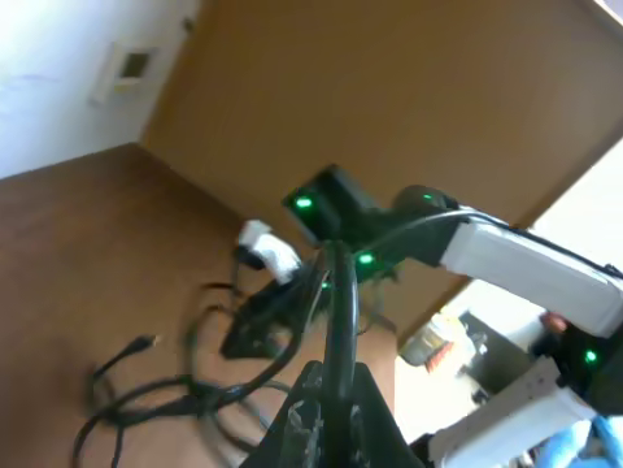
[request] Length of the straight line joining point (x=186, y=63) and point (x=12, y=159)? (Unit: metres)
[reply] 0.423
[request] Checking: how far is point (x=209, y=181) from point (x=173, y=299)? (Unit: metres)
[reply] 0.420
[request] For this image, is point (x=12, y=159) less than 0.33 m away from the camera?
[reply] No
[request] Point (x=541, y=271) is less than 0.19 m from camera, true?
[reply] No
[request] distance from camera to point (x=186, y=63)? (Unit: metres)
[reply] 0.973
